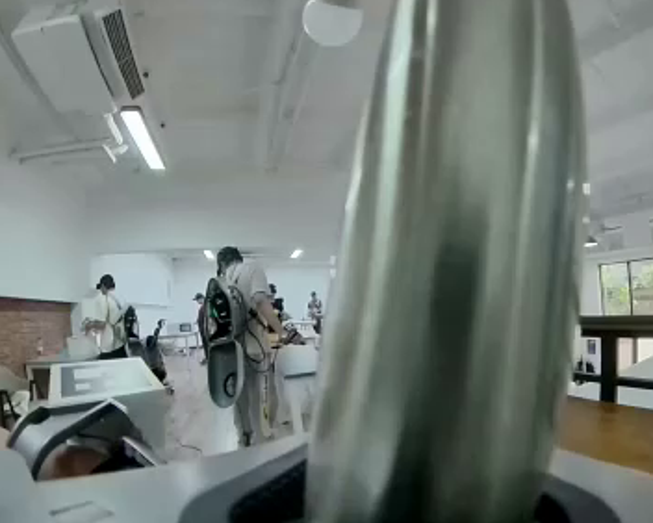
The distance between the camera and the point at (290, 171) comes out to 4.75m.
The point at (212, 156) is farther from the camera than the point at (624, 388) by 3.59m.
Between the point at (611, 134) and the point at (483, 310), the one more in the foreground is the point at (483, 310).
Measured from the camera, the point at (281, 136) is 3.63m away.
